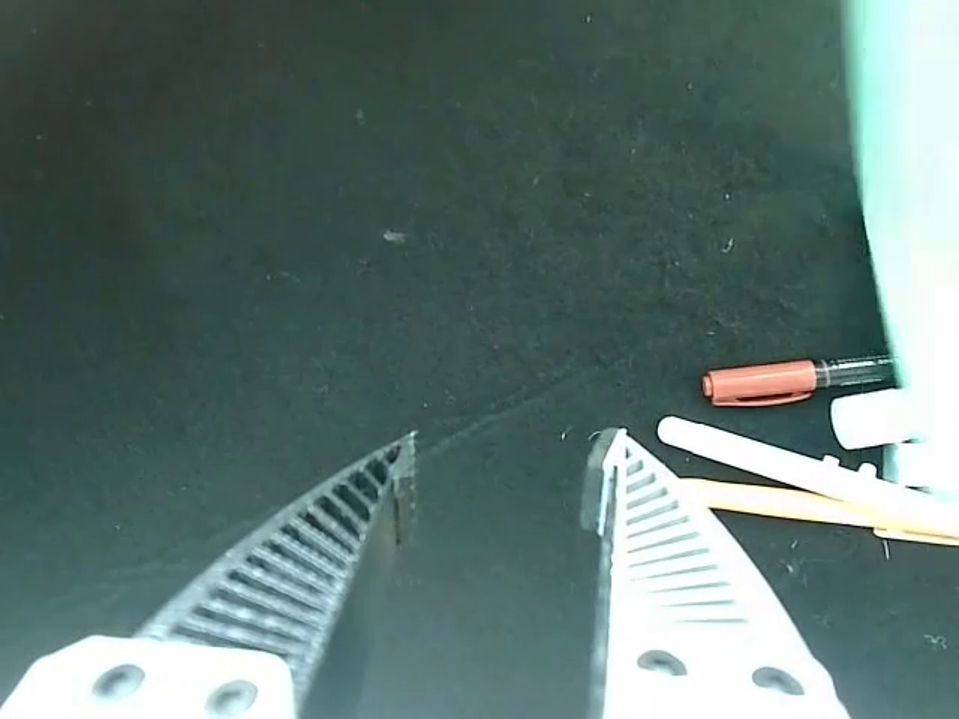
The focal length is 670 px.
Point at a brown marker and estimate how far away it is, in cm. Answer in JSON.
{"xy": [764, 382], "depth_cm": 28.0}
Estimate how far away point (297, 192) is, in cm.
33.1
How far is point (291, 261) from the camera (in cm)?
33.0
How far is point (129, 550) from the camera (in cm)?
33.8
